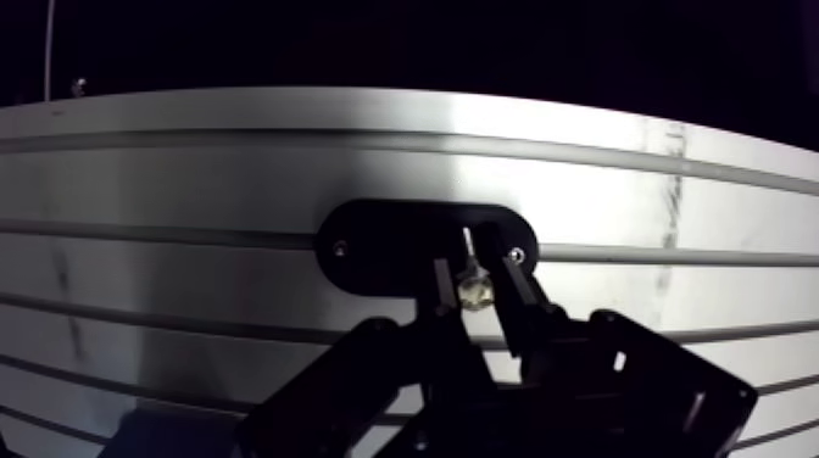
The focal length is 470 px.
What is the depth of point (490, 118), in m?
0.211
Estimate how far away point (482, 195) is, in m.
0.218
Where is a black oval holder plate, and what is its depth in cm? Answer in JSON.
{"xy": [382, 238], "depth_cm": 21.2}
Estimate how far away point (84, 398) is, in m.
0.248
